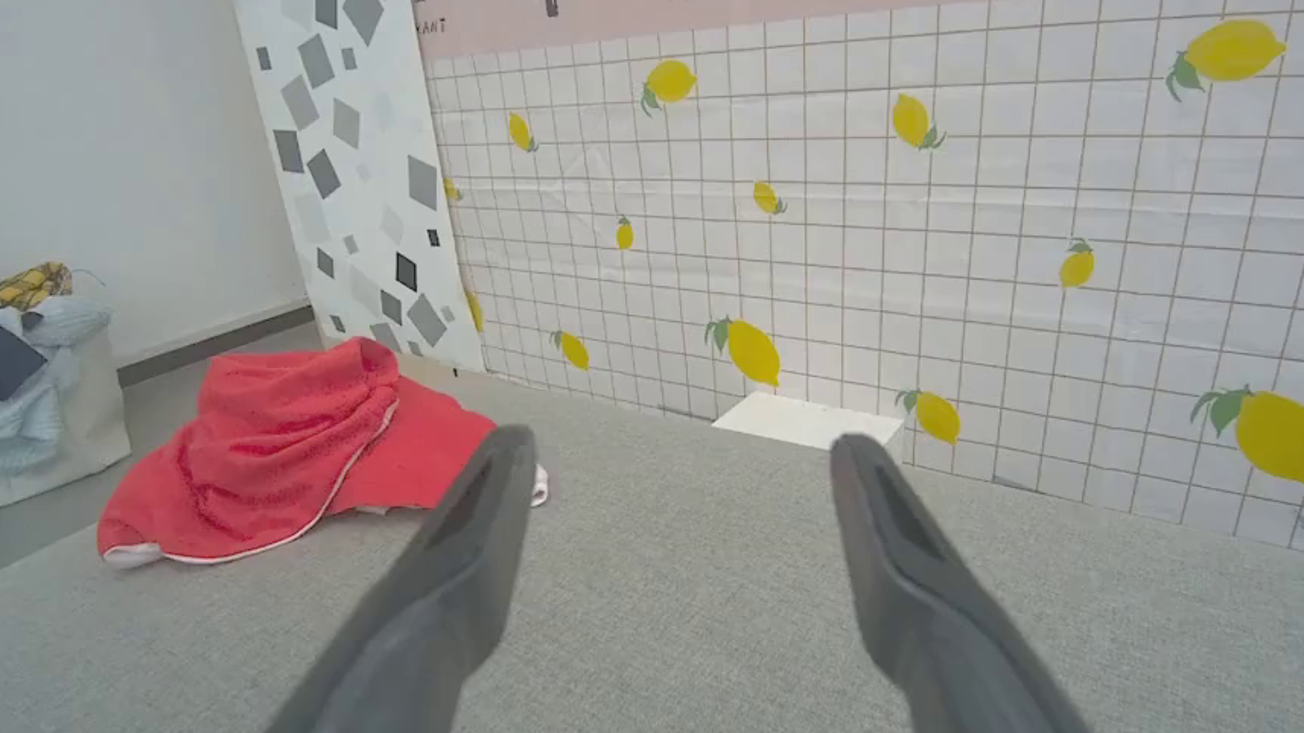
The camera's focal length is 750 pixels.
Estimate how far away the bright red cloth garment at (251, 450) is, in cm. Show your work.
Actual size ≈ 18.4 cm
Edges: (119, 485), (450, 398)
Apparent size = √((450 − 119)² + (485 − 398)²) = 342 px
Distance from the camera = focal length × actual size / apparent size = 750 × 18.4 / 342 = 40.4 cm
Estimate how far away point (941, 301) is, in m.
0.855
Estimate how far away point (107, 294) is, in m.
1.754
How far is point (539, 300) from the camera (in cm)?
124.7
